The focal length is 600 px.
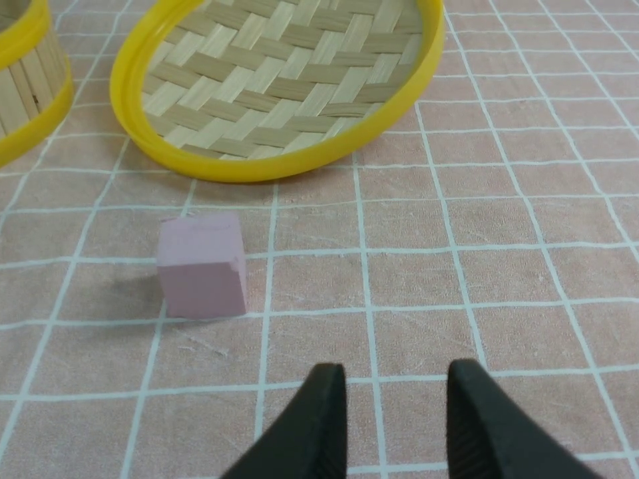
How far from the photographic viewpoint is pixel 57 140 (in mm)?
407

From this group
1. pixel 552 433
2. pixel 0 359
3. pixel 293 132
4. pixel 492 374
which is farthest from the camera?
pixel 293 132

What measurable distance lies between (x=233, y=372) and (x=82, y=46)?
1.192 ft

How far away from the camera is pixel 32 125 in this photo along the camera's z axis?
399mm

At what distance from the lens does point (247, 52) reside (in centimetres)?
44.3

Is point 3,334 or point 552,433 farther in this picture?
point 3,334

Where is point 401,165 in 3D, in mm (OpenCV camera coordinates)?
(51, -46, 372)

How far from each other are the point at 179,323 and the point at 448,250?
13.9cm

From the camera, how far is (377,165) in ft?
1.224

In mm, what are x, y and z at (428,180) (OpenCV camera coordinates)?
(65, -35, 359)

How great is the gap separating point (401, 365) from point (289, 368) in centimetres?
4.8

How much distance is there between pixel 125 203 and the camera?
0.352 m

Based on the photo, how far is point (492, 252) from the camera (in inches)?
12.15

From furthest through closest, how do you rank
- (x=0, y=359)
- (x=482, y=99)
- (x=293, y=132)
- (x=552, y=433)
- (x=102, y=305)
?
1. (x=482, y=99)
2. (x=293, y=132)
3. (x=102, y=305)
4. (x=0, y=359)
5. (x=552, y=433)

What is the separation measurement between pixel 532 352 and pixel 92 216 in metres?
0.241

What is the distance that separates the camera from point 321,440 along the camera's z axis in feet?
0.281

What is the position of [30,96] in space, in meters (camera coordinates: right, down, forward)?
(-0.178, -0.089, 0.394)

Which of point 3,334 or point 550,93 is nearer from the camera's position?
point 3,334

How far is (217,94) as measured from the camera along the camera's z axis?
422 mm

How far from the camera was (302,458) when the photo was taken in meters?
0.081

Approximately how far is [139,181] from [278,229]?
0.315 ft

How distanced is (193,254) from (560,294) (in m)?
0.173

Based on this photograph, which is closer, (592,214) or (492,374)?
(492,374)
